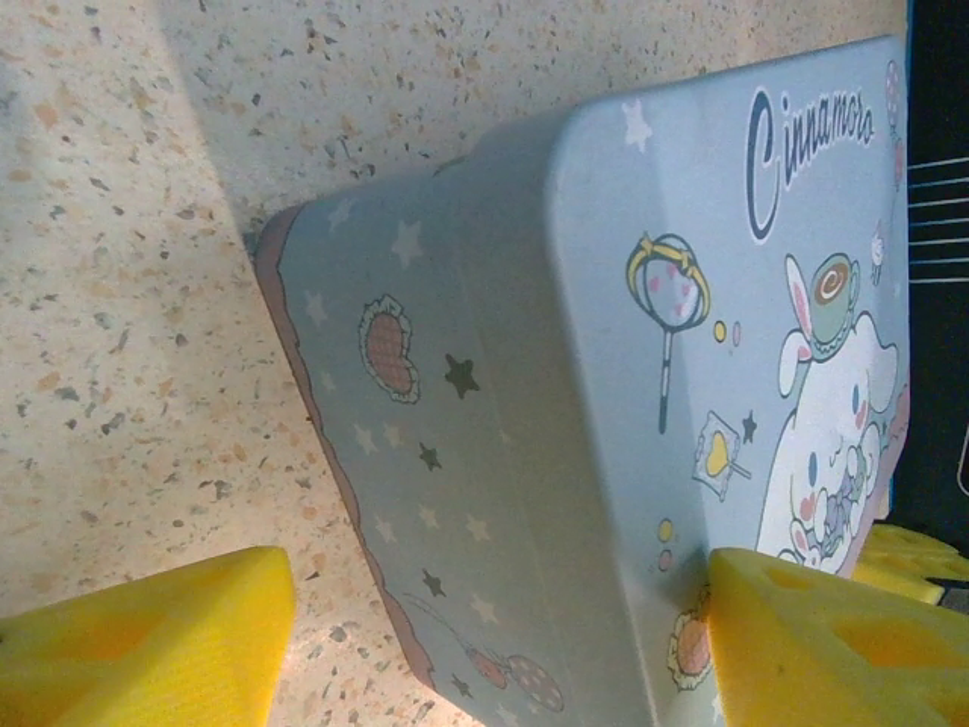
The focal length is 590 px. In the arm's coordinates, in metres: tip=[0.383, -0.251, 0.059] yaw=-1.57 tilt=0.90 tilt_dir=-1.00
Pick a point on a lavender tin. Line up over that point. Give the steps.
Lavender tin: at (456, 411)
Where the gripper would land: (492, 579)
Offset right in the picture ≈ -0.010 m
Offset up in the picture ≈ 0.028 m
Picture right, in the arm's axes = (cos(yaw), sin(yaw)) = (cos(-1.57), sin(-1.57)) = (0.001, -1.000)
Picture up, in the arm's axes = (-sin(yaw), cos(yaw)) = (1.000, 0.001)
Move = offset right * picture right + offset up * picture up = -0.010 * (0.001, -1.000) + 0.028 * (1.000, 0.001) = (0.028, 0.010) m
Target = tip + move = (0.383, -0.251) + (0.028, 0.010) = (0.411, -0.241) m
Distance to move = sqrt(0.028^2 + 0.010^2) = 0.030 m
Lined up already (within 0.02 m)? 0.030 >= 0.02, so no
